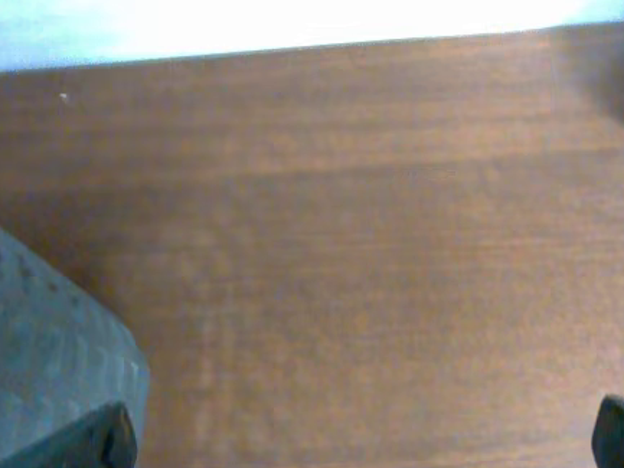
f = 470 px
<question>Tell me the along-axis distance from the gripper's tips to the grey perforated plastic basket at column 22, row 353. (Unit: inches) Return JSON.</question>
<answer>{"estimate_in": 3.7}</answer>
<question>Tell me the sideways distance I'd have to cover to line up with the grey perforated plastic basket. (Unit: inches) Return JSON. Count left as positive.</question>
<answer>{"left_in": 6.0}</answer>
